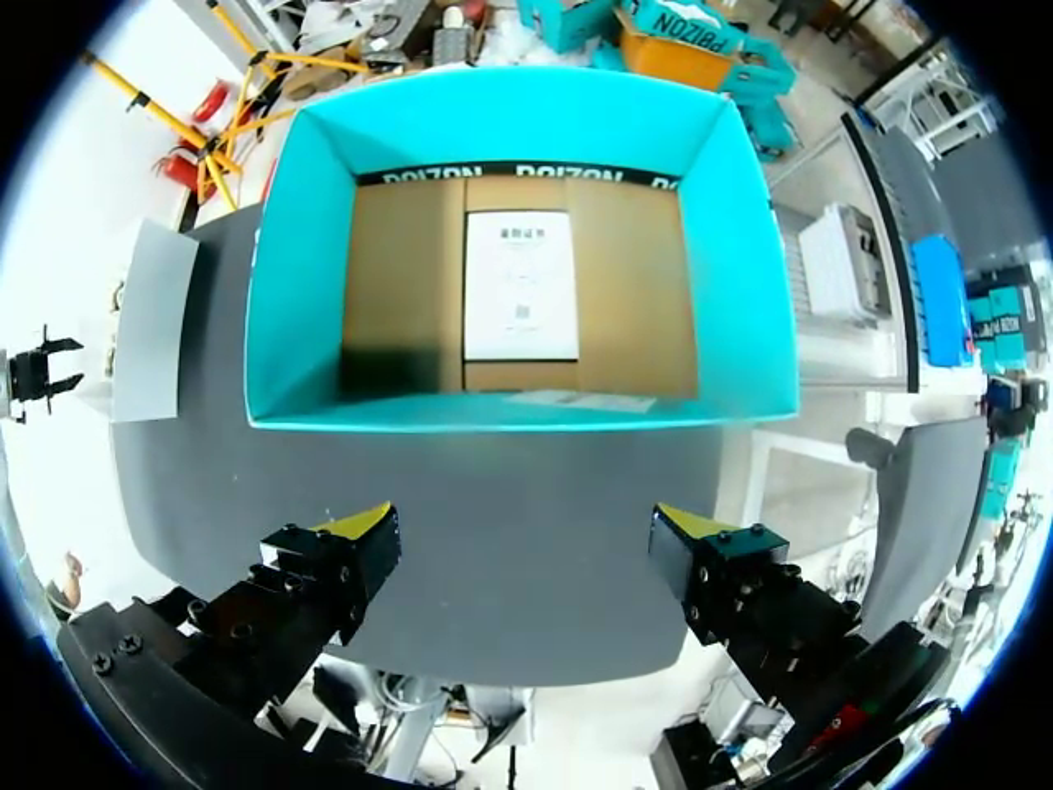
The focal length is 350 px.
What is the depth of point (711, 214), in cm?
27.7
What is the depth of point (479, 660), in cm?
35.5
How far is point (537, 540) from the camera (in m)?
0.352
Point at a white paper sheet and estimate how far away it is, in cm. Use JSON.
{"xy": [519, 288], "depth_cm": 34.8}
